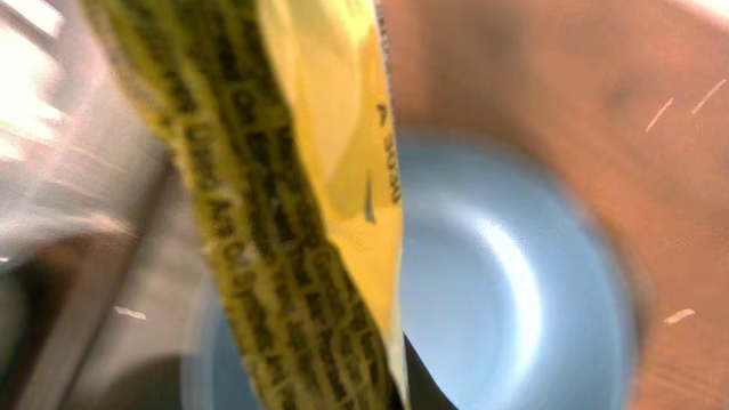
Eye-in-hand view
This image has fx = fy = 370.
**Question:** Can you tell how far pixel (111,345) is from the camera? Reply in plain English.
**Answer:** Pixel (111,345) sits about 8 in away.

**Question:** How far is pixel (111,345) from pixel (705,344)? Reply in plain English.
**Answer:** That's roughly 15 in.

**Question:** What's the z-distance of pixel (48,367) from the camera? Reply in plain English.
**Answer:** It's about 8 in away.

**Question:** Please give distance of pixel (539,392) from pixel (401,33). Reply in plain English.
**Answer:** Approximately 9 in.

